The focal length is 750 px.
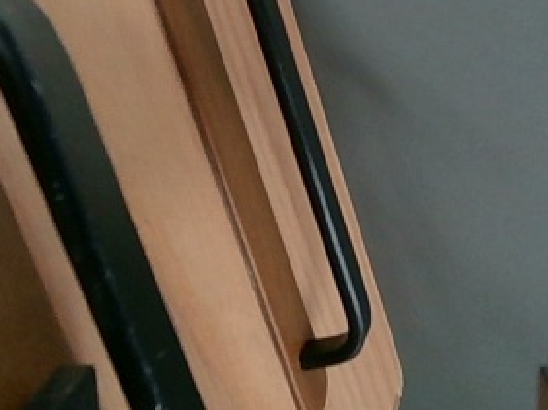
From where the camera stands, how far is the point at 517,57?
36.3 cm

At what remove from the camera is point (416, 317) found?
440 millimetres

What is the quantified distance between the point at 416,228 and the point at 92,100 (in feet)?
0.818

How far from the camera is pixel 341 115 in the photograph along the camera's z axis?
16.06 inches

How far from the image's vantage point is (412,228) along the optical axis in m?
0.419

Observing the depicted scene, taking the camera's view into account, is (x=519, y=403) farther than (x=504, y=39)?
Yes

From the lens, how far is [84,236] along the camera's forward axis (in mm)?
139

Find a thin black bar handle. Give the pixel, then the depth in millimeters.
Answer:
(59, 183), 136 millimeters

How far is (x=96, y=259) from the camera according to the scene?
140 mm

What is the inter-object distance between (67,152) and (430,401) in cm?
36.9

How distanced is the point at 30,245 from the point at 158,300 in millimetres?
41

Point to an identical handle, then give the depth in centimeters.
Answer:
[311, 152], 28.5 centimeters

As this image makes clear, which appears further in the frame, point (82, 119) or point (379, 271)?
point (379, 271)

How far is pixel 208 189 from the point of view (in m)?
0.264

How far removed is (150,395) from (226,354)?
0.109 m

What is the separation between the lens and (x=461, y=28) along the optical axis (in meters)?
0.367

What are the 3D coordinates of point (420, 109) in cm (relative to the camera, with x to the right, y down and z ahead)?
(7.8, -5.1, 39.1)

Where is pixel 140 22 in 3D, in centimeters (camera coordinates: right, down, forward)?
(-4.2, -5.9, 24.1)

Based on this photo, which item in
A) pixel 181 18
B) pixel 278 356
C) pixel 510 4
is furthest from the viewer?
pixel 510 4
